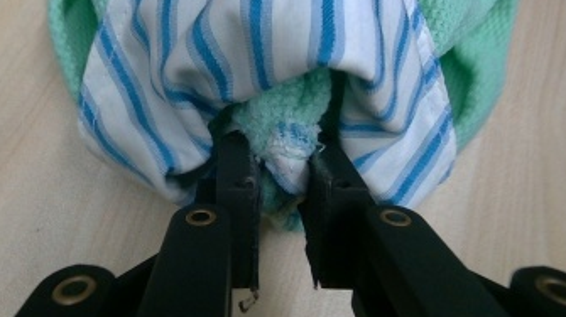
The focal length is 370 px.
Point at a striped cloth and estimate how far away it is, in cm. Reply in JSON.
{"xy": [242, 10], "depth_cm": 7.1}
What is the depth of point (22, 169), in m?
0.120
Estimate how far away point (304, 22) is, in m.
0.071
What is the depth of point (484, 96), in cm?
10.4
